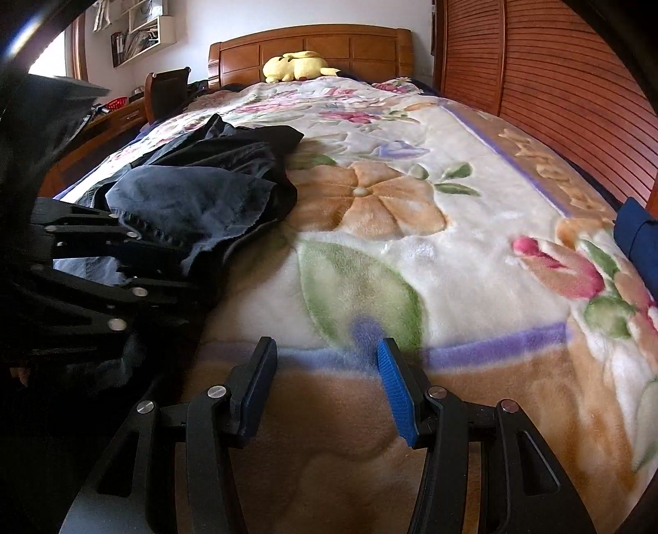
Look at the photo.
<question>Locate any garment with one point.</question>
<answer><197, 192></answer>
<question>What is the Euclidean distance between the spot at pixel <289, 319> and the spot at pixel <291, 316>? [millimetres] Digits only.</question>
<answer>2</answer>
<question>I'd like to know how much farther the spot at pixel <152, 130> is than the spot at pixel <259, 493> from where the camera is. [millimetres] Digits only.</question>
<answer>753</answer>
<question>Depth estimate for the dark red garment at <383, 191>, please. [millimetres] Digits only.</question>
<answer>no dark red garment visible</answer>
